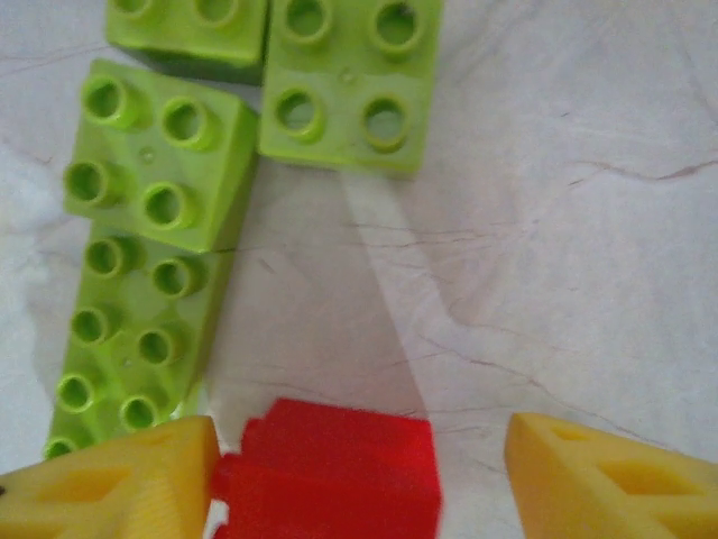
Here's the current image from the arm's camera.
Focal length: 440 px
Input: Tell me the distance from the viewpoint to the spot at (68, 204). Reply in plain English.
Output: The camera sees the spot at (68, 204) at a depth of 88 millimeters.
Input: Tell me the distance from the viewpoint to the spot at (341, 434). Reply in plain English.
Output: The camera sees the spot at (341, 434) at a depth of 92 millimeters.
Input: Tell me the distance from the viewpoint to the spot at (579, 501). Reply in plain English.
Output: The camera sees the spot at (579, 501) at a depth of 67 millimeters.
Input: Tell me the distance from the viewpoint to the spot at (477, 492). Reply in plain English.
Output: The camera sees the spot at (477, 492) at a depth of 107 millimeters.
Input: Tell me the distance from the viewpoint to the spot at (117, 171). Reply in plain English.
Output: The camera sees the spot at (117, 171) at a depth of 85 millimeters.
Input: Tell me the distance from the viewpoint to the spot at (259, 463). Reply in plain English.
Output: The camera sees the spot at (259, 463) at a depth of 75 millimeters.
